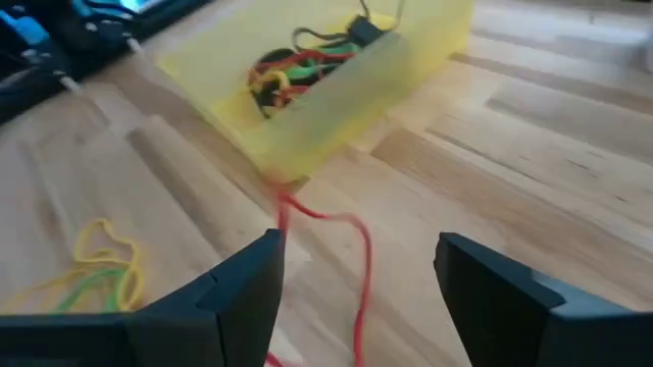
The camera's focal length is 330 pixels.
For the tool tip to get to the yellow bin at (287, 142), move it 42 millimeters left, 3 millimeters up and 126 millimeters forward.
